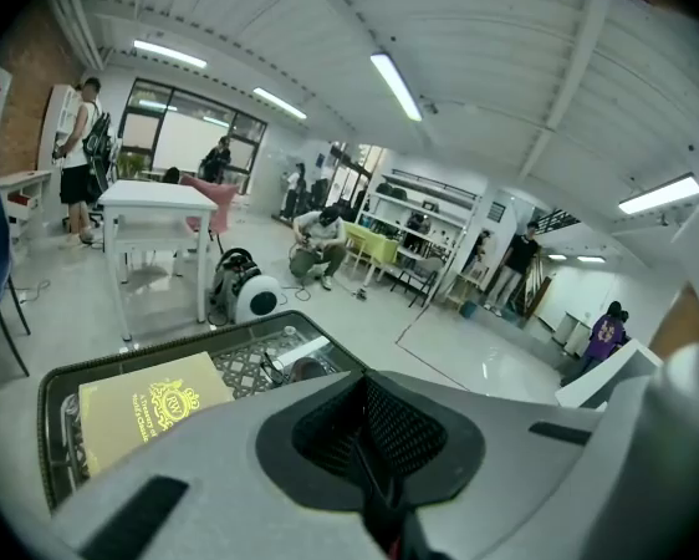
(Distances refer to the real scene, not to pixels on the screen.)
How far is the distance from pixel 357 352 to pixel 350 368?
1.06 metres

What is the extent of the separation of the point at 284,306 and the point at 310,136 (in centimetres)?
516.5

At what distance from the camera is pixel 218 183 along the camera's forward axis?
7.717ft

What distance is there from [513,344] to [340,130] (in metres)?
5.79

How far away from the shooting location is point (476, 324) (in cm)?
289.5

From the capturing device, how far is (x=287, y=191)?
478.6cm

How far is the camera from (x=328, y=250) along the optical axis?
2.15m

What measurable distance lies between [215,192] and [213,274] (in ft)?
2.64

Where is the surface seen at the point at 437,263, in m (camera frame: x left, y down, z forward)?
(-1.345, -0.258, 2.705)

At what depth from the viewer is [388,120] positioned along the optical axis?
278.2cm

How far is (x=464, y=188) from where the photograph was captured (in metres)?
6.52

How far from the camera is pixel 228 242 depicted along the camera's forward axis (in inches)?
96.00

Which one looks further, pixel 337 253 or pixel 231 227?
pixel 231 227

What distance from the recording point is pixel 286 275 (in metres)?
2.16

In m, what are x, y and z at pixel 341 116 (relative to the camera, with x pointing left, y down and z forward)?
(0.207, -3.507, 3.259)

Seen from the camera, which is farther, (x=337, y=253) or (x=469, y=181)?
(x=469, y=181)

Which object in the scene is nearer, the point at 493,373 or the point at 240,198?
the point at 493,373
